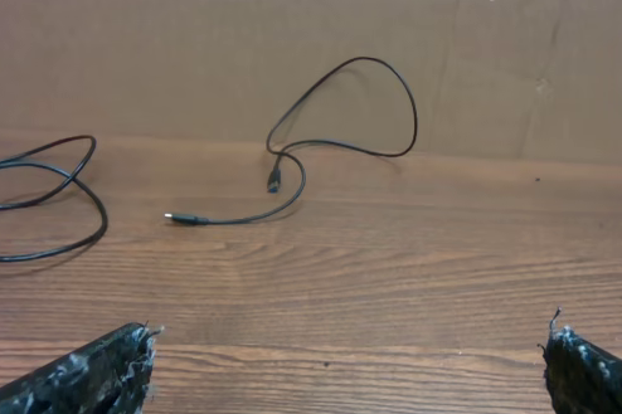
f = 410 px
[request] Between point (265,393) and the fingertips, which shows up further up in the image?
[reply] The fingertips
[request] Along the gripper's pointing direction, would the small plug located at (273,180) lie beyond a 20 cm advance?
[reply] Yep
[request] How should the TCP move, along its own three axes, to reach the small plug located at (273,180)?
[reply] Left 10.0 cm / down 12.3 cm / forward 39.4 cm
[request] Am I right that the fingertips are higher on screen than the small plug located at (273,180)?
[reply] Nope
